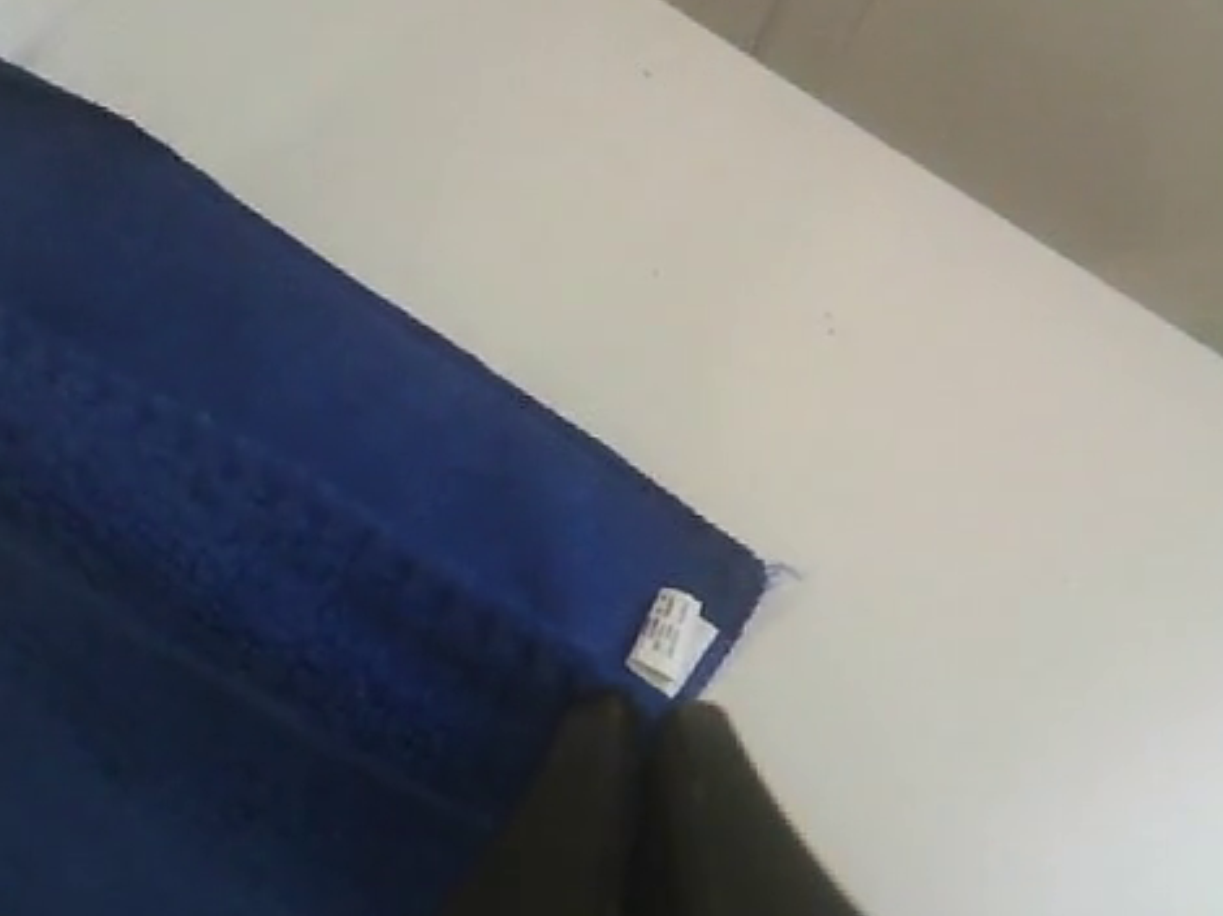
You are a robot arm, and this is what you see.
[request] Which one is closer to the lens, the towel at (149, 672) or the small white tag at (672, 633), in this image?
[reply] The towel
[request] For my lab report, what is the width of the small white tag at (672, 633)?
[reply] Around 0.8 in
